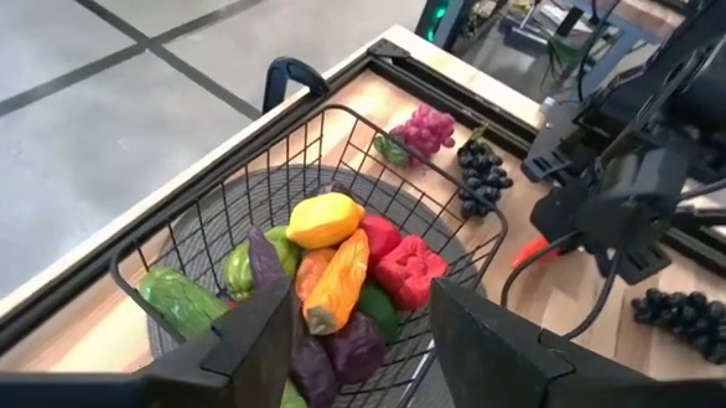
State the lateral offset of the lemon with respect to the gripper tips. -> left 1.9 cm
Guess how far the lemon is from the lens. -> 38.3 cm
